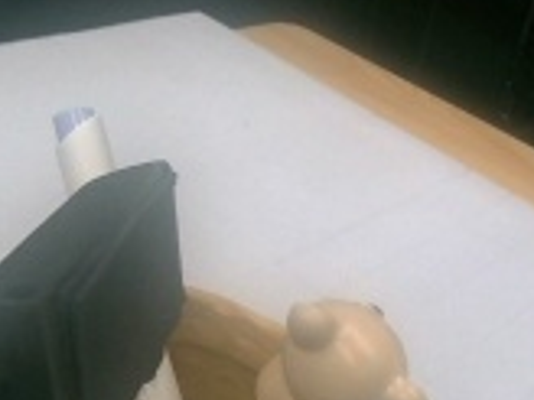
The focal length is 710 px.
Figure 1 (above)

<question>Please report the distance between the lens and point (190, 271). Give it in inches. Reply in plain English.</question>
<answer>Roughly 12.4 inches.</answer>
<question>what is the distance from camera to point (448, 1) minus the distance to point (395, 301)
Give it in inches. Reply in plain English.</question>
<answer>Around 39.7 inches deeper.</answer>
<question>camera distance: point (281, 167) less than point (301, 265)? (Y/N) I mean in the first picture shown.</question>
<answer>N.</answer>
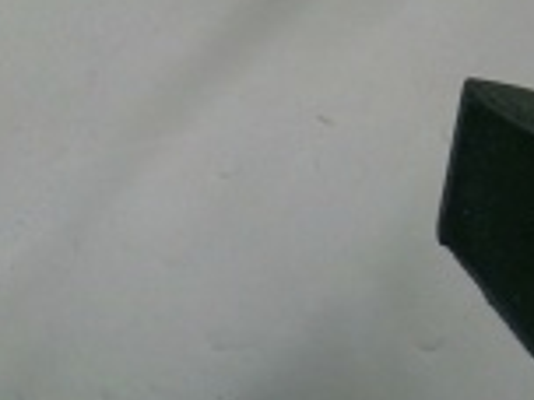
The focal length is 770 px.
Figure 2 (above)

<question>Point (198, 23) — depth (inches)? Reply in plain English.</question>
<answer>That's 7.7 inches.</answer>
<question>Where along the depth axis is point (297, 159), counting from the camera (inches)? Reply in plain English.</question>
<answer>Close to 6.5 inches.</answer>
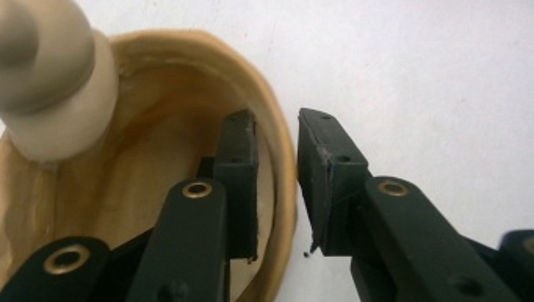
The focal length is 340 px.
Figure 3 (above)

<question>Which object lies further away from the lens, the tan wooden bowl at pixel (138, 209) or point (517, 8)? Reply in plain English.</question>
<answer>That would be point (517, 8).</answer>
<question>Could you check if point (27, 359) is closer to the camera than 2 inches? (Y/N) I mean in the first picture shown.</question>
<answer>N.</answer>
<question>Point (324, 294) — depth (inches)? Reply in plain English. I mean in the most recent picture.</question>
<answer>Roughly 5.4 inches.</answer>
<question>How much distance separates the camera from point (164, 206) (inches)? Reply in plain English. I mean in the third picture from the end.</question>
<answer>It's roughly 3.7 inches from the lens.</answer>
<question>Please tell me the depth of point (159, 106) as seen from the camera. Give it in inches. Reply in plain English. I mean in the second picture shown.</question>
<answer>7.1 inches.</answer>
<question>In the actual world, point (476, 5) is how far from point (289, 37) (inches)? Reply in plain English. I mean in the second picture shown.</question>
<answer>approx 1.7 inches</answer>
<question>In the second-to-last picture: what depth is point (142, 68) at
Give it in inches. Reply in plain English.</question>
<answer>Estimated at 7.4 inches.</answer>
